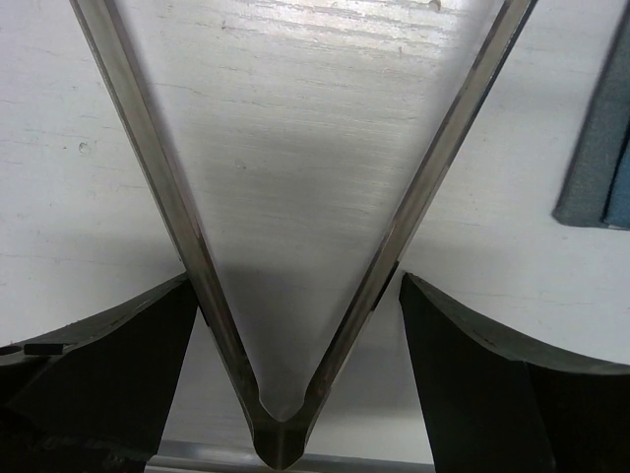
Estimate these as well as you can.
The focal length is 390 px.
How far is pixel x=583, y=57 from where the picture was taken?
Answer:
Roughly 119 mm
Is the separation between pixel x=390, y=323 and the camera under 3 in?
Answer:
No
